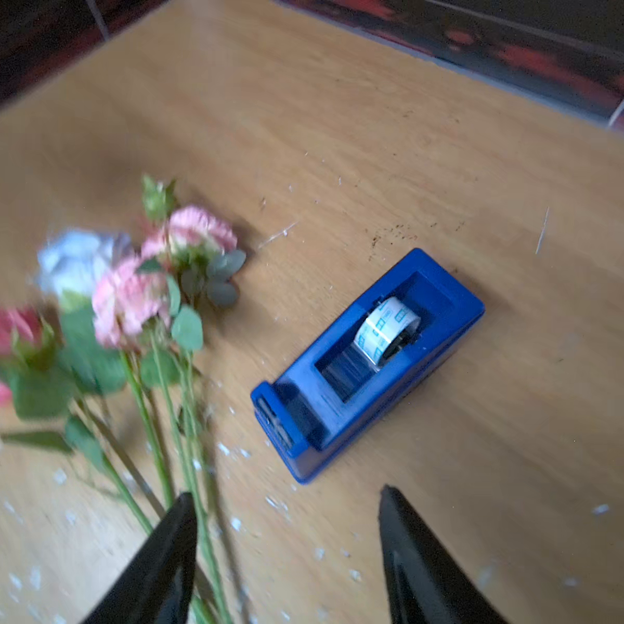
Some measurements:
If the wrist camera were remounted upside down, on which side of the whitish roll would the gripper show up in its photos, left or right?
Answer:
Right.
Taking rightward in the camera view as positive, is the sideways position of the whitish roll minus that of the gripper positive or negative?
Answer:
Positive.
